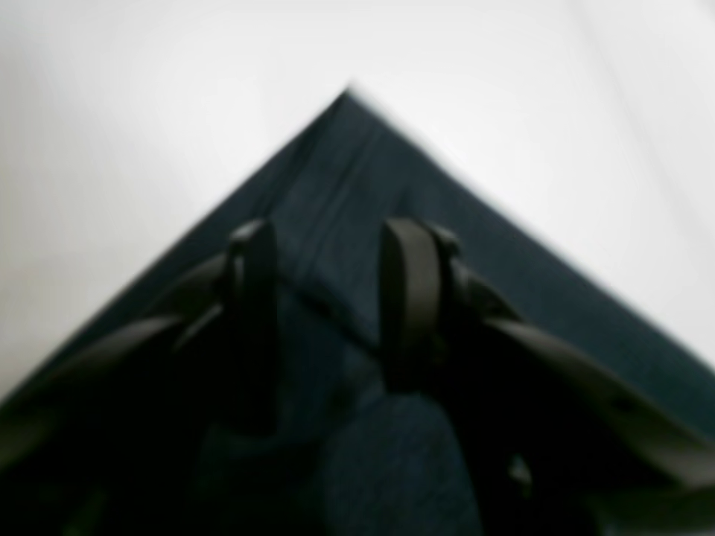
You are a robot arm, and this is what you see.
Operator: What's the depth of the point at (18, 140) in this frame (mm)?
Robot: 125
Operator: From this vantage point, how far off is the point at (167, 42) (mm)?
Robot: 152
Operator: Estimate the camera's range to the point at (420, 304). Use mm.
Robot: 89
